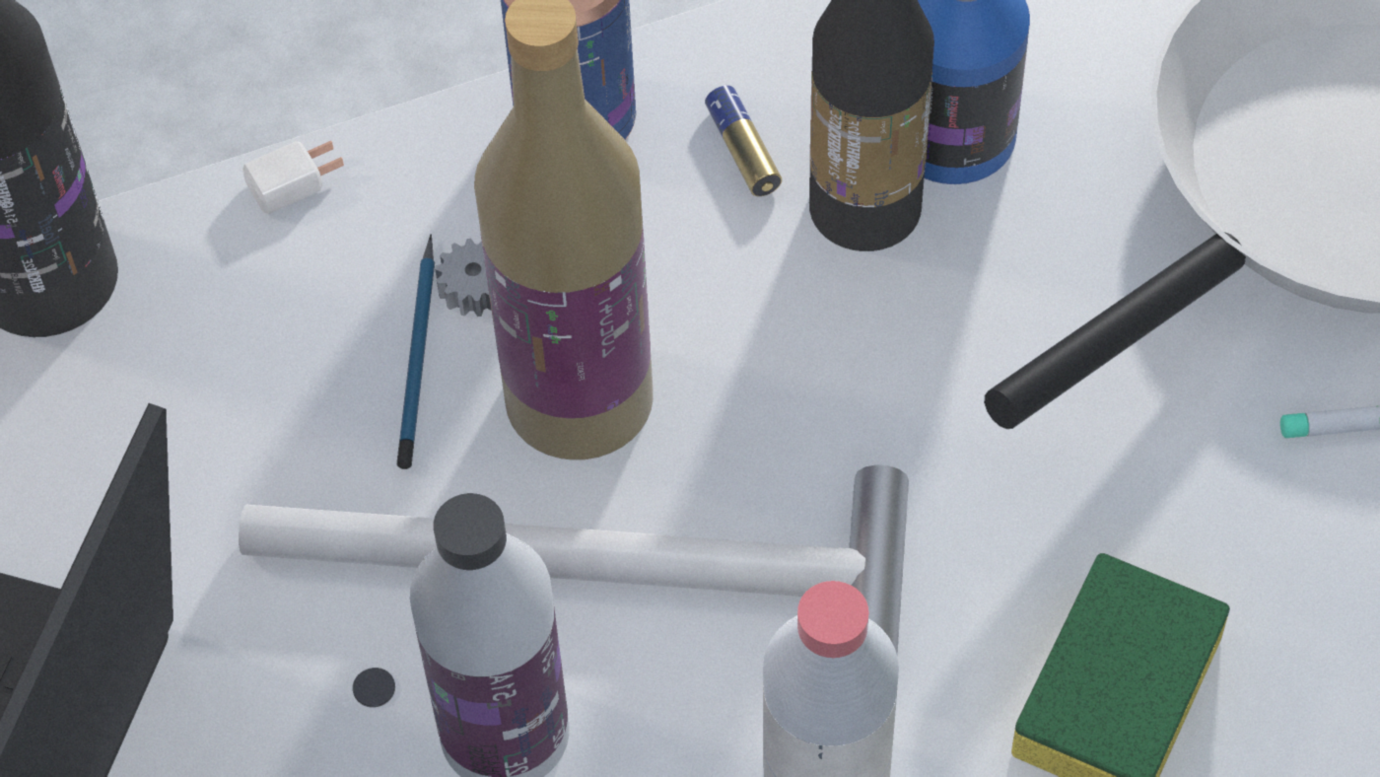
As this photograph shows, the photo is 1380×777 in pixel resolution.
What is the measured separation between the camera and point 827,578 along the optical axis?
1.41 meters

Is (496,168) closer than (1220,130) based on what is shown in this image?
Yes

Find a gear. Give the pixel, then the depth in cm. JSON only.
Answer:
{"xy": [463, 278], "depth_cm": 152.0}

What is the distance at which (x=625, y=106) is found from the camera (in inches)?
61.29

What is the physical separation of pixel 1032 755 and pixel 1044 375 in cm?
18.4

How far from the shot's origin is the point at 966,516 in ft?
4.77

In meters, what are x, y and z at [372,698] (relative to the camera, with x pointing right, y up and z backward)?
(-0.153, -0.149, -1.405)

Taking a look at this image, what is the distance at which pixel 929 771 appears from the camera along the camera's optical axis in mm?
1381

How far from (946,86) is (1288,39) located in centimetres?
23.0

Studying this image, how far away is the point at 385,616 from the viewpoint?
1.43 m

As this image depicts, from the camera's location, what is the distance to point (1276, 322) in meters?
1.51

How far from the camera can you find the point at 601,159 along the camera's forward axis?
1308mm

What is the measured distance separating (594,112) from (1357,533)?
0.44 m

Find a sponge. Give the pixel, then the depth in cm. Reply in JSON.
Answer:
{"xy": [1120, 674], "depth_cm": 137.0}

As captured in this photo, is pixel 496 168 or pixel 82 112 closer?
pixel 496 168

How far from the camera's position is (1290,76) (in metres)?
1.59

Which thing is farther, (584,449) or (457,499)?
(584,449)

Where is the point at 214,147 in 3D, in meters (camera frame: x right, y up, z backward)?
(-0.428, 0.217, -2.633)

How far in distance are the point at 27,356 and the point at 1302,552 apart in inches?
25.84
